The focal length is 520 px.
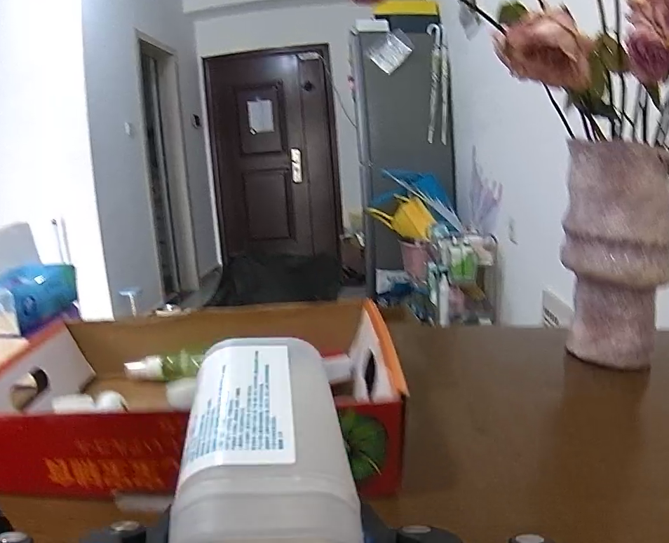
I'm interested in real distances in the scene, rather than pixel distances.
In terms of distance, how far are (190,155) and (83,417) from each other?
4341mm

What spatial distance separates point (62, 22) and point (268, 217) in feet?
9.146

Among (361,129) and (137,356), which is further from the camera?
(361,129)

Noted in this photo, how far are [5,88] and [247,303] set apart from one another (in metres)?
2.167

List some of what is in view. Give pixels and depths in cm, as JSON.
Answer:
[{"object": "white plastic bottle", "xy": [266, 464], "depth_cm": 9.6}]

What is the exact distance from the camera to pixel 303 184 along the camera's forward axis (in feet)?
15.933

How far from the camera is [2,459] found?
0.294m

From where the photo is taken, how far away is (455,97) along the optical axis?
2808 millimetres

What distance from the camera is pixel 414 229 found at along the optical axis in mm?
2694

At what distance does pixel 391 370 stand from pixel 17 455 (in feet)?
0.867

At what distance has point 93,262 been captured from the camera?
2.766 metres

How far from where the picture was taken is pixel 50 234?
2.727m

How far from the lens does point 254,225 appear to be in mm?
4957

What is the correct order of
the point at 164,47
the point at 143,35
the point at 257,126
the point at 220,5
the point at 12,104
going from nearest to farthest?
the point at 12,104 < the point at 143,35 < the point at 164,47 < the point at 220,5 < the point at 257,126

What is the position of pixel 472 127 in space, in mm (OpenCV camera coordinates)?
(688, -735, 2474)

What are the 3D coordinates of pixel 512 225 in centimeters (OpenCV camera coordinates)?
(66.6, -19.1, 189.0)

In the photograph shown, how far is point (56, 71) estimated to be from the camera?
2.544 metres

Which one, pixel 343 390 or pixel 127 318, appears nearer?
pixel 343 390
